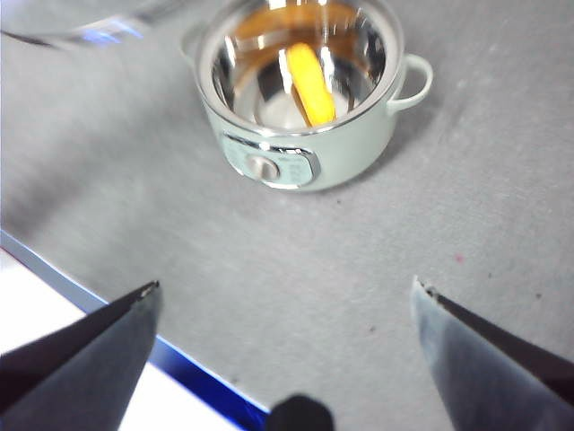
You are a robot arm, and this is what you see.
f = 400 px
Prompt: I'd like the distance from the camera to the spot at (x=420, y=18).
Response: 25.3 in

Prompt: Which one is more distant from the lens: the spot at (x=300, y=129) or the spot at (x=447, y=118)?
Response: the spot at (x=447, y=118)

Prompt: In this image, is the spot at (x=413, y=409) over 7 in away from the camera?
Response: yes

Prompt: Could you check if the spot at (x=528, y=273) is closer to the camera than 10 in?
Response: no

